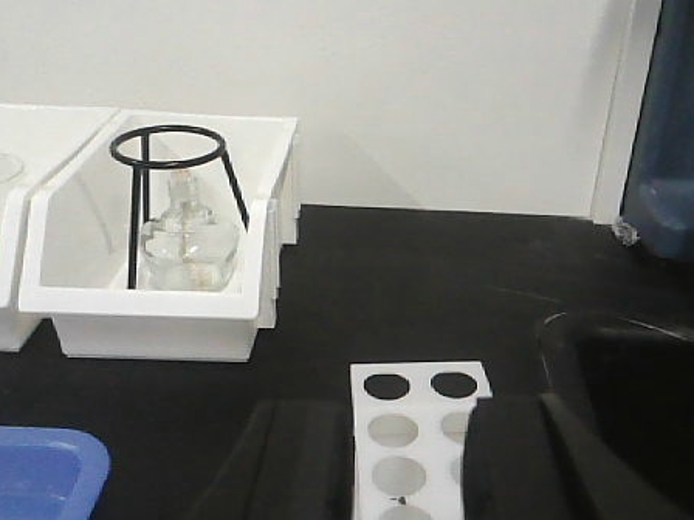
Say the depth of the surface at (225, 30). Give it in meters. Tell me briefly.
The range from the camera to the surface at (225, 30) is 0.714 m.
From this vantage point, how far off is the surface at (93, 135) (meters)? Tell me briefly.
The camera sees the surface at (93, 135) at a depth of 0.639 m.
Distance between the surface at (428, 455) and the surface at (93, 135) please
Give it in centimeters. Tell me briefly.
Measured point to point, the surface at (428, 455) and the surface at (93, 135) are 42.6 cm apart.
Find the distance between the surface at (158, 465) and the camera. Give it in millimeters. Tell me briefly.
The estimated depth of the surface at (158, 465) from the camera is 470 mm.
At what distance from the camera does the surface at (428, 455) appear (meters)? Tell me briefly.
In this image, the depth of the surface at (428, 455) is roughly 0.340 m.
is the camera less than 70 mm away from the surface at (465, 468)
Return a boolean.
False
